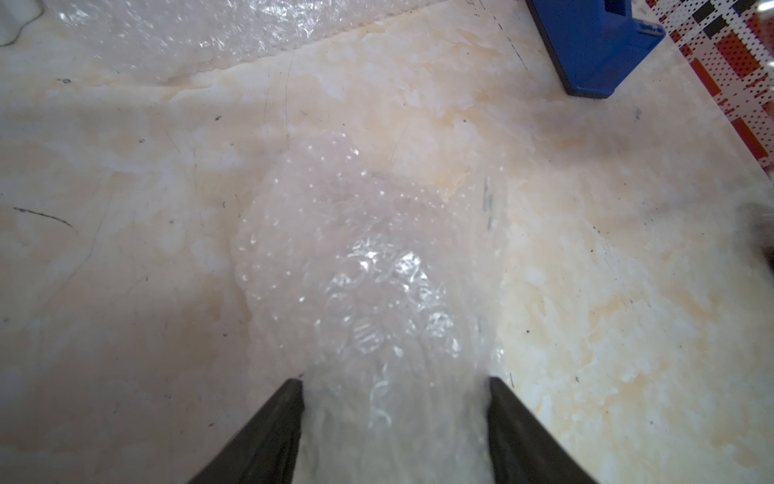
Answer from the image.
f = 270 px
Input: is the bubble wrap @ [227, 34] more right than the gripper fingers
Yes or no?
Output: No.
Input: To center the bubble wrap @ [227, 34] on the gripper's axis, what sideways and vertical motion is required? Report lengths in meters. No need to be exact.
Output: It's 0.10 m to the left and 0.12 m up in the gripper's frame.
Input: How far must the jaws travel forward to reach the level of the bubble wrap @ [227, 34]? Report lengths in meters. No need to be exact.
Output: Estimated 0.14 m.
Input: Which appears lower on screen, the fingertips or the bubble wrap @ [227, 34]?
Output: The fingertips are lower in the picture.
